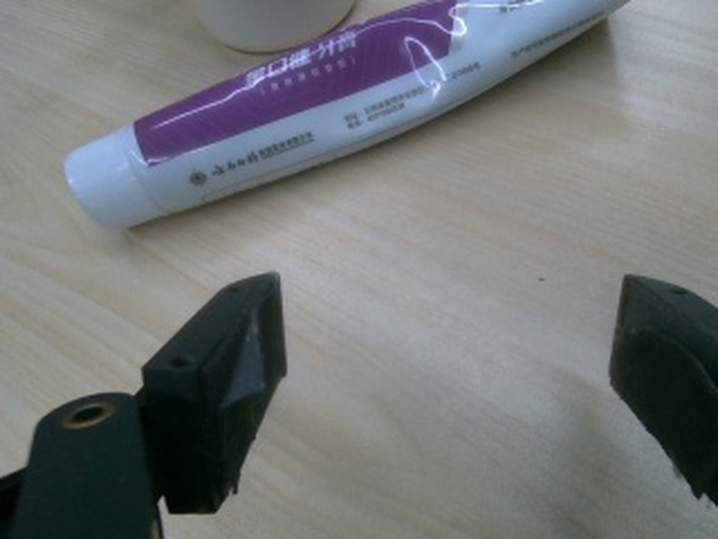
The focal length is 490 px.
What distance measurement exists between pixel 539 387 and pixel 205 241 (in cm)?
11.0

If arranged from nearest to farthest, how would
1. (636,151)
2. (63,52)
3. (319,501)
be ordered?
(319,501), (636,151), (63,52)

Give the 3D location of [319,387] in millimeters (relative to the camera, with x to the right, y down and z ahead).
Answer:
(-10, 31, 129)

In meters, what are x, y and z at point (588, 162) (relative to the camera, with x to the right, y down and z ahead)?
(0.073, -0.034, 0.147)

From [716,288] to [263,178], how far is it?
134 mm

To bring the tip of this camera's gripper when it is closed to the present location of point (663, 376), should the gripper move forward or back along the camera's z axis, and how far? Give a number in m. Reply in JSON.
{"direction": "back", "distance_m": 0.038}

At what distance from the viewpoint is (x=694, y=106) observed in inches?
5.91

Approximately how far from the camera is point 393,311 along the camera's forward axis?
13.6 cm

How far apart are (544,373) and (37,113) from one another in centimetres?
22.2

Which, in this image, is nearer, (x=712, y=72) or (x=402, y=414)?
(x=402, y=414)

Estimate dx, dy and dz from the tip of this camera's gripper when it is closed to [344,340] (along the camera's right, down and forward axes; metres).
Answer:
(-0.023, 0.013, 0.023)

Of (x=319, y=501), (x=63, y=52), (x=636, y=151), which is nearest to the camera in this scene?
(x=319, y=501)

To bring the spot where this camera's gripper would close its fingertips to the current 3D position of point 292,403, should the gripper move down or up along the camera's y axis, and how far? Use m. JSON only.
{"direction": "down", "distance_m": 0.028}

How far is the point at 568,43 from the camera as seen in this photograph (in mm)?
175

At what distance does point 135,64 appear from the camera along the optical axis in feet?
0.716

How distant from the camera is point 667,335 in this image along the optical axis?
7.3 centimetres

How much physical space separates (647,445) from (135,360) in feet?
0.446

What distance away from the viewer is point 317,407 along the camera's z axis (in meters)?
0.127

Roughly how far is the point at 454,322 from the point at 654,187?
0.074 metres

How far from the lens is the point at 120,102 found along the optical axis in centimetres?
20.6

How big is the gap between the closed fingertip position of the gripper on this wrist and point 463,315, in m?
0.023

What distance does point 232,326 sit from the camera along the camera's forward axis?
3.03 inches

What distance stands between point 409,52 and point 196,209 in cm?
8.6

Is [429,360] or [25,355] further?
[25,355]

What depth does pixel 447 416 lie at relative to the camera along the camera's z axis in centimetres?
11.9

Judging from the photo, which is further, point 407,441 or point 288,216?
point 288,216

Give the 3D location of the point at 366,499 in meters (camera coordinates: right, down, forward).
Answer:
(0.002, 0.053, 0.113)
